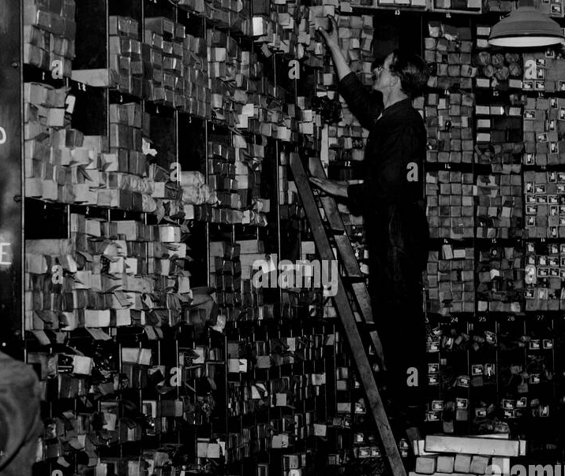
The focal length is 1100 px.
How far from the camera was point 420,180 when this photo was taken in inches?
293

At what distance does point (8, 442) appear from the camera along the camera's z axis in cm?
314

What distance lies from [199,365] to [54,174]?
1.80 metres

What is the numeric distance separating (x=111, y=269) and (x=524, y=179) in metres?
5.20

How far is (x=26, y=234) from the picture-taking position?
4.85 m

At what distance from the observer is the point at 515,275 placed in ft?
31.1

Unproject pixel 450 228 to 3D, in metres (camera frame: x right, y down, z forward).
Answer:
(1.40, -0.07, 9.23)

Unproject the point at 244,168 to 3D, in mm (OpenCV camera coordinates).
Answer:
(-237, -431, 6884)

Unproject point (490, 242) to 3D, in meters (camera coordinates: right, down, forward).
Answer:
(1.80, 0.04, 9.52)

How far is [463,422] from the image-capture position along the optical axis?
9257 mm

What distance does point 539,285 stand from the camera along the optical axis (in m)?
9.48

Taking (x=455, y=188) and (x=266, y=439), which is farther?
(x=455, y=188)

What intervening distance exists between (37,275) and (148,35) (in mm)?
1607

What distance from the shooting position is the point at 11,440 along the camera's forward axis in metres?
3.15

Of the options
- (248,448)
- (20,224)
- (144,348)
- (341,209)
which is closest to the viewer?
(20,224)

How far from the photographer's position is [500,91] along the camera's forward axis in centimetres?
949

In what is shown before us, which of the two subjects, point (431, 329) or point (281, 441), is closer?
point (281, 441)

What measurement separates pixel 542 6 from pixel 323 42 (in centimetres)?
234

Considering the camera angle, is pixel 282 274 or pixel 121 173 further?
pixel 282 274

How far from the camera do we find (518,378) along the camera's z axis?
9448mm

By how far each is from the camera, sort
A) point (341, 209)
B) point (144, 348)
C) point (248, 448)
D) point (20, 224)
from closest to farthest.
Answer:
point (20, 224) < point (144, 348) < point (248, 448) < point (341, 209)

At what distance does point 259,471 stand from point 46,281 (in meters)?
2.69

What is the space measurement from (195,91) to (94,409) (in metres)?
2.02
